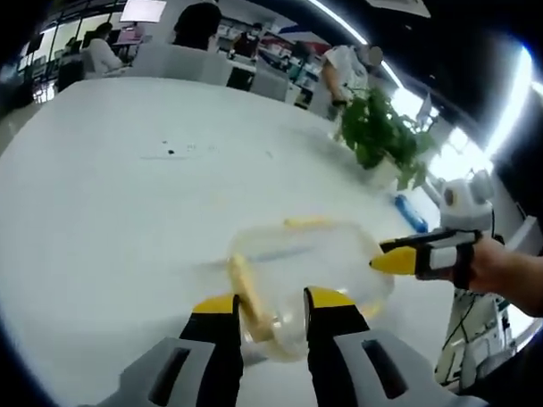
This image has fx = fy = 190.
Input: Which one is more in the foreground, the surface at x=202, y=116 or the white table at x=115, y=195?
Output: The white table at x=115, y=195
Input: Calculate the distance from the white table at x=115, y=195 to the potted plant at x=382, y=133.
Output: 598 mm
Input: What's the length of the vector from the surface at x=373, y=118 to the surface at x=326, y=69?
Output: 887 mm
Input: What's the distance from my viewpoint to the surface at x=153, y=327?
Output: 112 mm
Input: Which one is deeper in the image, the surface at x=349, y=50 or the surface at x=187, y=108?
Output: The surface at x=349, y=50
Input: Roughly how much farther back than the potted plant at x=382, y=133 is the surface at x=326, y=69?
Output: 578 mm
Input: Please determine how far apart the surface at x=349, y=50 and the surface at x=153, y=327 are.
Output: 1639 mm
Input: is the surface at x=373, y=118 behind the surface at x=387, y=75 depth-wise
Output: No
